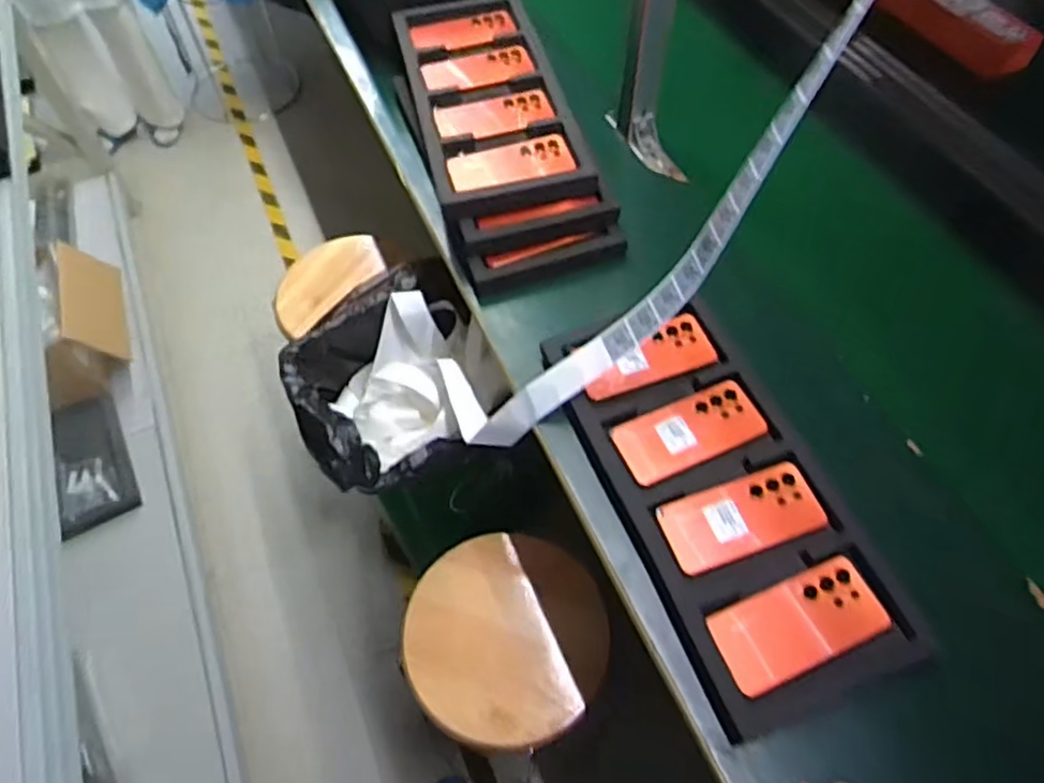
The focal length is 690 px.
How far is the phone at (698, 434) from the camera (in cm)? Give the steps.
Edges: (622, 460), (752, 401)
Physical span across the view ≈ 16.8 cm
Span in the image = sqrt((752 - 622)^2 + (460 - 401)^2) = 143 px
Depth = focal length * physical span / span in the image = 690 * 16.8 / 143 = 81.1 cm
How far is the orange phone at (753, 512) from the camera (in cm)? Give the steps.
Edges: (667, 544), (812, 491)
Physical span across the view ≈ 17.0 cm
Span in the image = sqrt((812 - 667)^2 + (544 - 491)^2) = 154 px
Depth = focal length * physical span / span in the image = 690 * 17.0 / 154 = 76.2 cm
